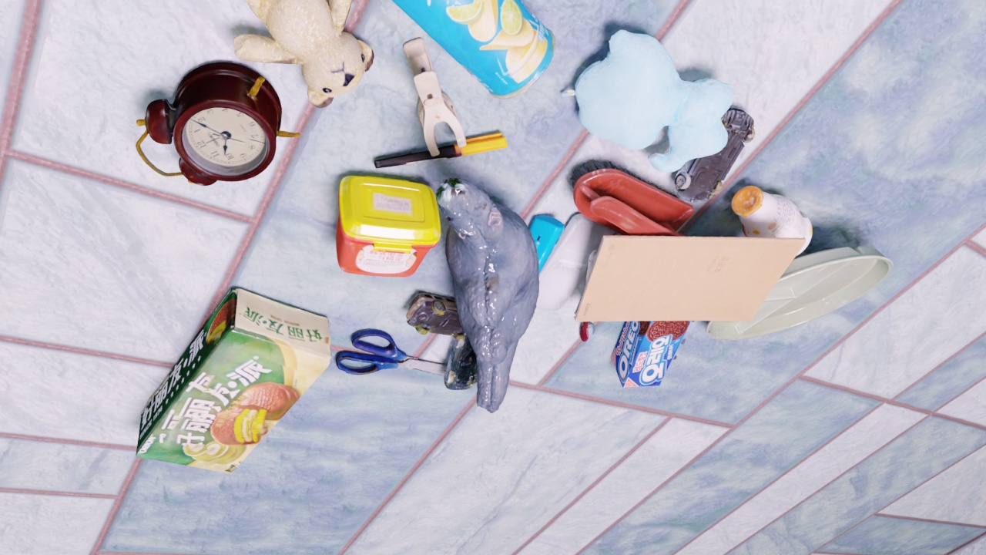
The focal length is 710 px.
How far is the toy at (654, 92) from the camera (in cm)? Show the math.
Endpoints: (590, 65), (723, 149)
Physical size ≈ 14.3 cm
Size in pixels = √((723 − 590)² + (149 − 65)²) = 157 px
Depth = focal length × physical size ÷ size in pixels = 710 × 14.3 ÷ 157 = 64.7 cm
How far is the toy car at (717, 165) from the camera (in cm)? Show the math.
Endpoints: (750, 115), (679, 198)
Physical size ≈ 11.1 cm
Size in pixels = √((750 − 679)² + (198 − 115)²) = 109 px
Depth = focal length × physical size ÷ size in pixels = 710 × 11.1 ÷ 109 = 72.3 cm
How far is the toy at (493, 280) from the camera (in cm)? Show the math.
Endpoints: (448, 178), (497, 409)
Physical size ≈ 23.4 cm
Size in pixels = √((497 − 448)² + (409 − 178)²) = 236 px
Depth = focal length × physical size ÷ size in pixels = 710 × 23.4 ÷ 236 = 70.4 cm
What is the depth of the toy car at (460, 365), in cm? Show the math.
Endpoints: (460, 334), (460, 389)
Physical size ≈ 6.8 cm
Size in pixels = 389 − 334 = 55 px
Depth = focal length × physical size ÷ size in pixels = 710 × 6.8 ÷ 55 = 87.8 cm
